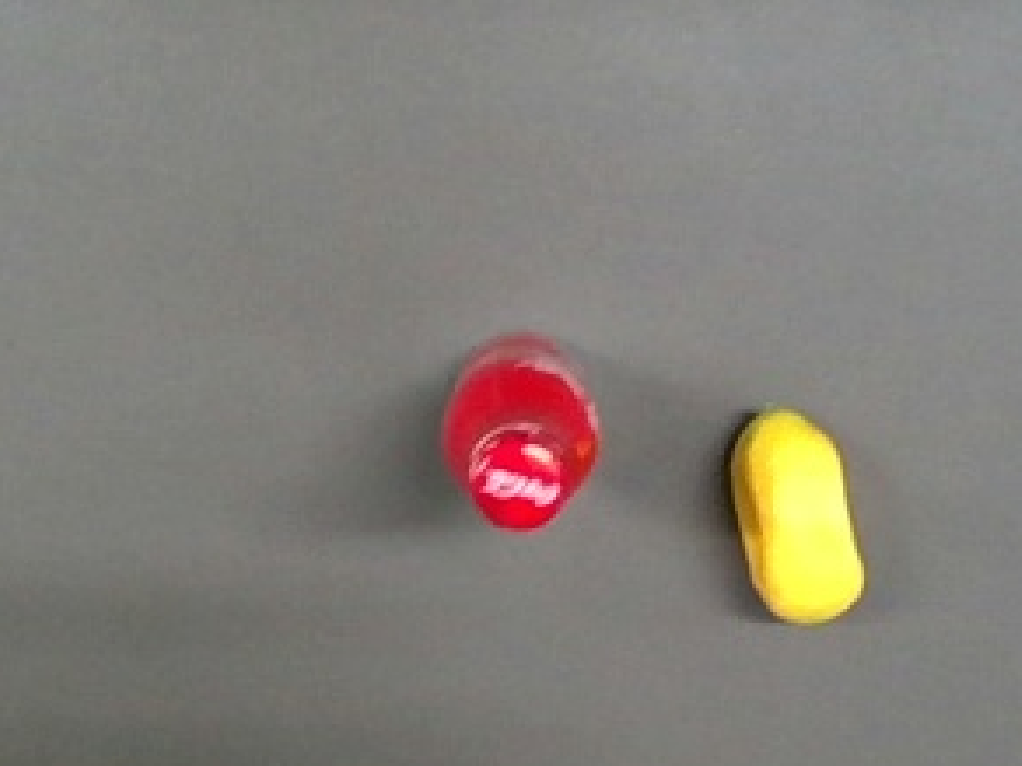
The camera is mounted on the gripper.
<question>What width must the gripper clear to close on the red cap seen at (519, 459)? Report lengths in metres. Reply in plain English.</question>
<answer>For the red cap seen at (519, 459), the width is 0.025 metres.</answer>
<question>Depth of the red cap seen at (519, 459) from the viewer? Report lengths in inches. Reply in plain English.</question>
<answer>In this image, the depth of the red cap seen at (519, 459) is roughly 14.7 inches.</answer>
